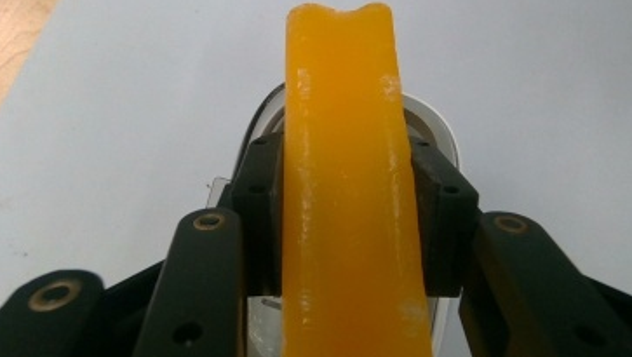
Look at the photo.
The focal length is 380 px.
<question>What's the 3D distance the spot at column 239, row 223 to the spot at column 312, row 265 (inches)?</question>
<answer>0.7</answer>
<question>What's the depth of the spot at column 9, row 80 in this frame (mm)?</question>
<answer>242</answer>
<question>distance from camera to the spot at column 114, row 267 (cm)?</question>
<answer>19.2</answer>
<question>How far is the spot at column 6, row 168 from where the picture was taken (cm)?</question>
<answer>20.6</answer>
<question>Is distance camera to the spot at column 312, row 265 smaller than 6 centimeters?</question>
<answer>No</answer>
